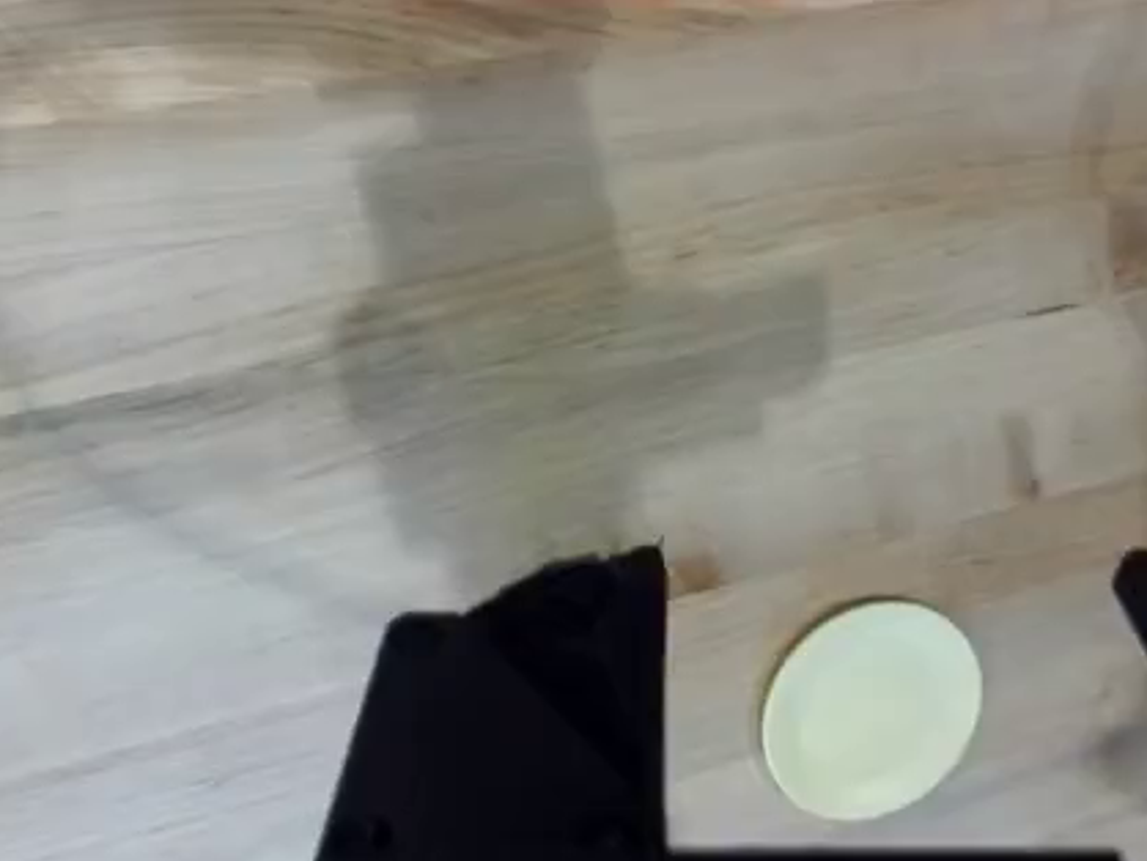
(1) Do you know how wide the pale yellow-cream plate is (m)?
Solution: 0.114
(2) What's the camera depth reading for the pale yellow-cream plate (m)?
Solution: 0.483
